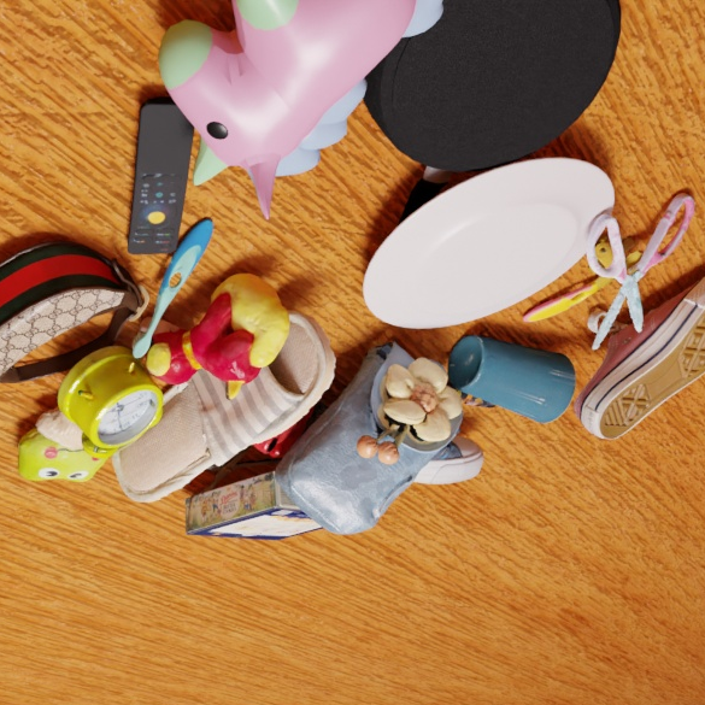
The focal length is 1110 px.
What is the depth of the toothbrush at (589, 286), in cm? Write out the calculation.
Edge pixels: (524, 320), (642, 255)
True size parallel to the image plane ≈ 13.6 cm
Size in pixels = sqrt((642 - 524)^2 + (320 - 255)^2) = 135 px
Distance from the camera = focal length * true size / size in pixels = 1110 * 13.6 / 135 = 111.8 cm
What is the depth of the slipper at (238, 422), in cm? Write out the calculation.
Edge pixels: (117, 481), (330, 343)
True size parallel to the image plane ≈ 23.4 cm
Size in pixels = sqrt((330 - 117)^2 + (481 - 343)^2) = 254 px
Distance from the camera = focal length * true size / size in pixels = 1110 * 23.4 / 254 = 102.3 cm
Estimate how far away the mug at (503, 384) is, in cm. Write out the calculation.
Edge pixels: (447, 365), (574, 393)
True size parallel to the image plane ≈ 13.5 cm
Size in pixels = sqrt((574 - 447)^2 + (393 - 365)^2) = 130 px
Distance from the camera = focal length * true size / size in pixels = 1110 * 13.5 / 130 = 115.3 cm
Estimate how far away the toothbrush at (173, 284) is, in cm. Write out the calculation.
Edge pixels: (208, 218), (132, 352)
True size parallel to the image plane ≈ 12.9 cm
Size in pixels = sqrt((208 - 132)^2 + (352 - 218)^2) = 154 px
Distance from the camera = focal length * true size / size in pixels = 1110 * 12.9 / 154 = 93.0 cm
